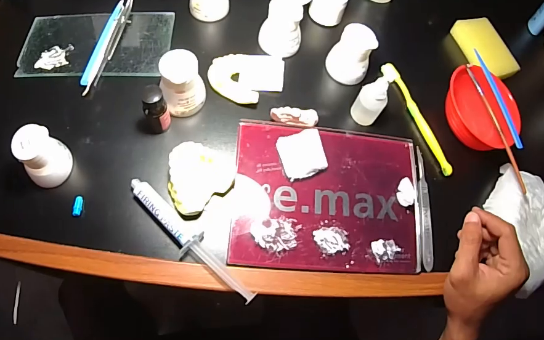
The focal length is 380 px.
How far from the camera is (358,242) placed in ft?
1.175

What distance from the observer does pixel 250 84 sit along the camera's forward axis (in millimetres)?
411

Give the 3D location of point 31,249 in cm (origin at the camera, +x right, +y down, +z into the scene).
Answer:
(-23.4, 8.1, 31.2)

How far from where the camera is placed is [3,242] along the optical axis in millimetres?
304

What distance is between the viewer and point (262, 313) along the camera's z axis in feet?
1.849

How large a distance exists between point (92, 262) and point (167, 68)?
0.199 meters

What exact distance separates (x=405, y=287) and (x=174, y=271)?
228 mm

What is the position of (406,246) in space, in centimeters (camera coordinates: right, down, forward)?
(14.1, 7.7, 37.0)

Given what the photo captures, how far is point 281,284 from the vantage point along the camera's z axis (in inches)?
13.22

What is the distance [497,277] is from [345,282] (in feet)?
0.496

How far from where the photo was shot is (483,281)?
0.305 m

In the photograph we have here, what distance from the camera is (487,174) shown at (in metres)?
0.426

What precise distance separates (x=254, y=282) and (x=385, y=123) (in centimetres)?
24.1

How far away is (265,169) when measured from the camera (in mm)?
377

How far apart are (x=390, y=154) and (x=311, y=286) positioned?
0.548 feet

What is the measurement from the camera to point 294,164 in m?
0.376

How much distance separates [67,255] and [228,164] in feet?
0.600

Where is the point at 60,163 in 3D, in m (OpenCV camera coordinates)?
(-0.208, -0.007, 0.332)
